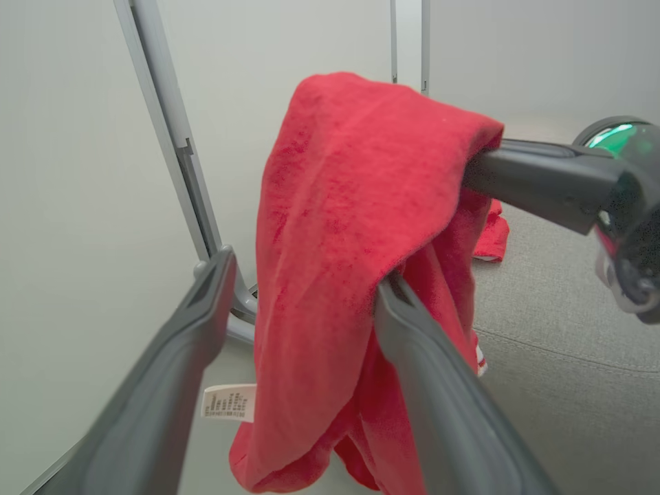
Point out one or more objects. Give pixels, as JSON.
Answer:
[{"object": "white tag", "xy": [229, 403]}]

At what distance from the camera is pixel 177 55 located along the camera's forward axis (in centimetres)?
59.7

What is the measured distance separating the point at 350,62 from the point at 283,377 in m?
1.198

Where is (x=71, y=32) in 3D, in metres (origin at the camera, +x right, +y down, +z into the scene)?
(-0.380, -0.318, 0.447)

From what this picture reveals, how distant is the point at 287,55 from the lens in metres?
0.843

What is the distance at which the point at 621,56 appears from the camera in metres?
0.996

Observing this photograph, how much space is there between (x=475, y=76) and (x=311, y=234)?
145.6 cm

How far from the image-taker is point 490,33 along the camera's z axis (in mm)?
1176

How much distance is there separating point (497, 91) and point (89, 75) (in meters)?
1.303

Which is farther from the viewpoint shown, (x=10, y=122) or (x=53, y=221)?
(x=53, y=221)

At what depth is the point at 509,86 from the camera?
1.221 metres

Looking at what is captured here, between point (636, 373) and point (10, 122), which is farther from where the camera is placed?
point (10, 122)

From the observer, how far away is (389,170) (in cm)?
10.1

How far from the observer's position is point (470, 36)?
3.994 feet

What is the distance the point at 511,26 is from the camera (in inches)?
44.30

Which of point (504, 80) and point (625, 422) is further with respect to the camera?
point (504, 80)

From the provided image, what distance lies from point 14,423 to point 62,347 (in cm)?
12.8

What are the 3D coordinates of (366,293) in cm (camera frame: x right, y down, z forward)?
(1.0, 1.2, 9.1)
